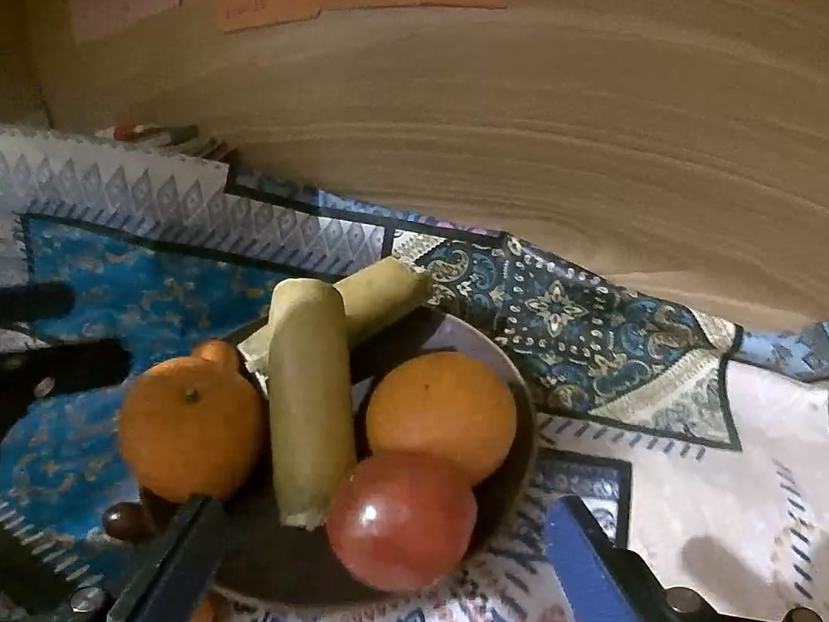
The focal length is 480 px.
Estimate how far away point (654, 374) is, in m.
0.27
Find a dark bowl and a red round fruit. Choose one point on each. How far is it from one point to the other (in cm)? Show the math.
Dark bowl: at (273, 564), depth ≈ 17.5 cm
Red round fruit: at (402, 518), depth ≈ 14.2 cm
Gap in the image plane ≈ 5.7 cm
Depth gap = 17.5 − 14.2 = 3.3 cm
Total distance = √(gap in the image plane² + depth gap²) = √(5.7² + 3.3²) = 6.6 cm
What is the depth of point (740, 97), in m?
0.17
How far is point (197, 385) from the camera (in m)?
0.19
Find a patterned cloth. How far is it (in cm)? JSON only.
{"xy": [753, 463], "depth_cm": 20.0}
